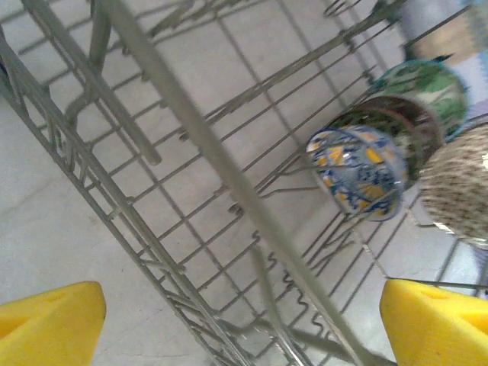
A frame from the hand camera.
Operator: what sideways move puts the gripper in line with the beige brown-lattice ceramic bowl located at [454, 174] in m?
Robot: Right 0.178 meters.
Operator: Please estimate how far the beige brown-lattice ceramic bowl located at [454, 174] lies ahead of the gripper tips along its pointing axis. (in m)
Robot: 0.155 meters.
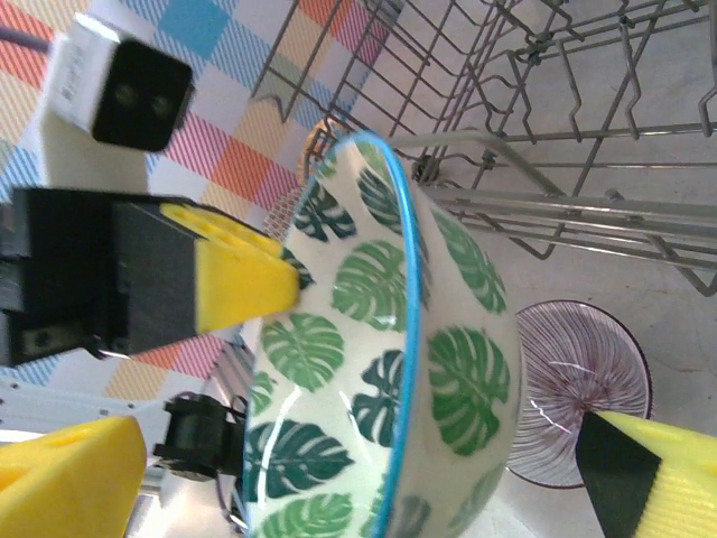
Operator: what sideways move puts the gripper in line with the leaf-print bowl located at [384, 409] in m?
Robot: Right 0.009 meters.
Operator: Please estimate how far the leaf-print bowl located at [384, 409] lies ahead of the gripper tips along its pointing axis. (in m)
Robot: 0.050 meters.
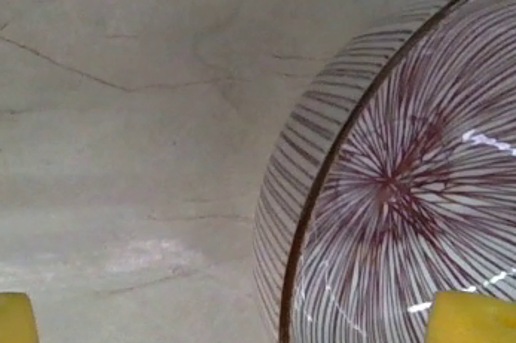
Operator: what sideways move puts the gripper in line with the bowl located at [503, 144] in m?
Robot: Right 0.072 meters.
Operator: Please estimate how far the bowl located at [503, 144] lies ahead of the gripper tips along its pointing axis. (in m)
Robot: 0.064 meters.
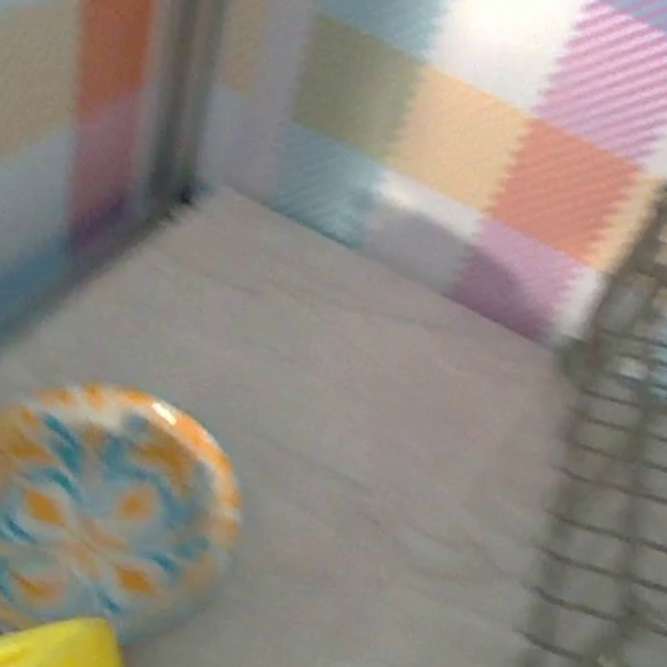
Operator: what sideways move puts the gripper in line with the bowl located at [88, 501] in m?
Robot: Left 0.164 meters.
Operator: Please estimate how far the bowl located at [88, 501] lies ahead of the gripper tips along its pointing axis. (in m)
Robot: 0.225 meters.
